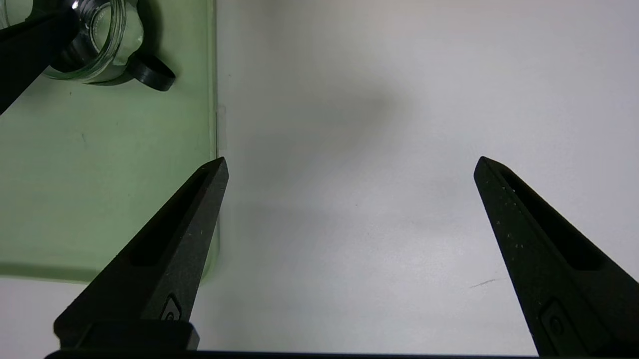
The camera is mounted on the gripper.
Which sits in front relative to the camera, the spot at (x=539, y=332) or the spot at (x=373, y=284)?
a: the spot at (x=373, y=284)
b: the spot at (x=539, y=332)
b: the spot at (x=539, y=332)
what depth is the tray at (x=100, y=174) at
a: 945 millimeters
b: 127 millimeters
c: 484 millimeters
d: 248 millimeters
d: 248 millimeters
how far away is the worktop at (x=374, y=124) from the camera in this shot
a: 228 millimeters
b: 162 millimeters
a: 228 millimeters
In three-dimensional space, how far apart are the tray at (x=100, y=174) and the worktop at (x=374, y=124)?
a: 211 millimeters
b: 107 millimeters
a: 211 millimeters
the spot at (x=615, y=298) or the spot at (x=477, y=281) nearer to camera
a: the spot at (x=477, y=281)
b: the spot at (x=615, y=298)
b: the spot at (x=615, y=298)
Can you estimate how far the spot at (x=615, y=298) is from the spot at (x=539, y=332)?
a: 23 millimeters
b: 11 millimeters
a: 23 millimeters
how far away is the spot at (x=39, y=139) from the camera in this shot
a: 466 millimeters
b: 248 millimeters
b: 248 millimeters
